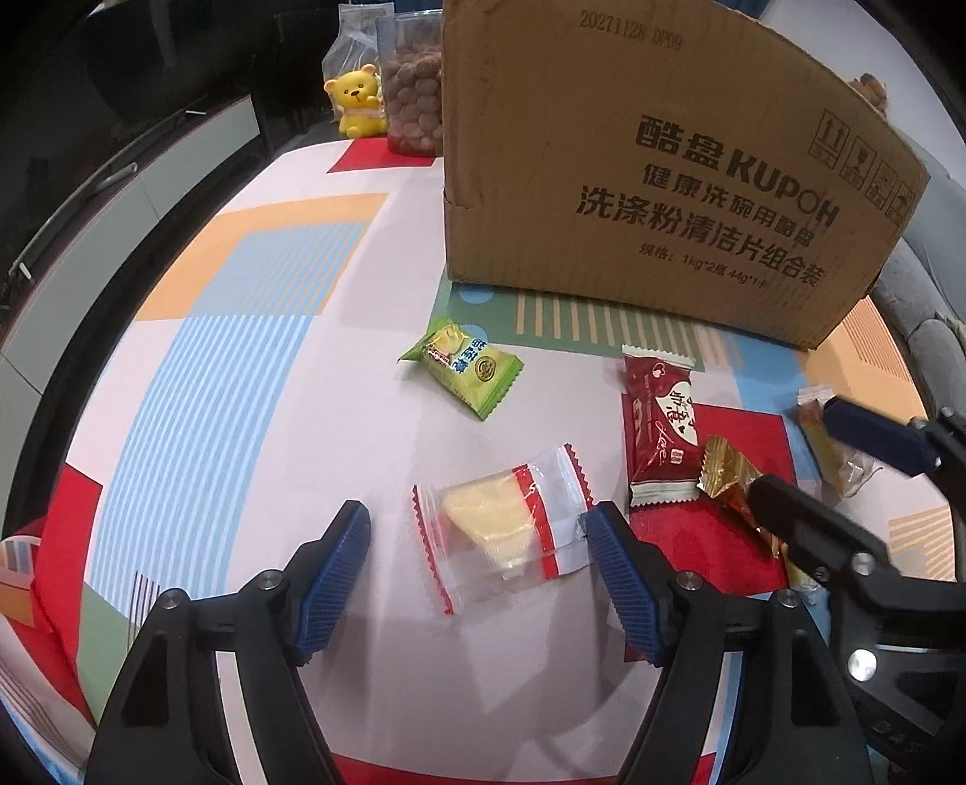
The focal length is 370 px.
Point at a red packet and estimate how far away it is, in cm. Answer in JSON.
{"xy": [661, 432], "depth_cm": 11.8}
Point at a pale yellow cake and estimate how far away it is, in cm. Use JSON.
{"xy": [504, 525], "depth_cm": 10.8}
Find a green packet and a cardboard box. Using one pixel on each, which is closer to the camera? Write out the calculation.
Green packet: pixel (468, 362), depth: about 13.7 cm
Cardboard box: pixel (657, 162), depth: about 10.0 cm
Comparison: 10.0 < 13.7
Answer: cardboard box
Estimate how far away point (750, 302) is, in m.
0.145
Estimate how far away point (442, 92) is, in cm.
9.1
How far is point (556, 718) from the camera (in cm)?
8.7
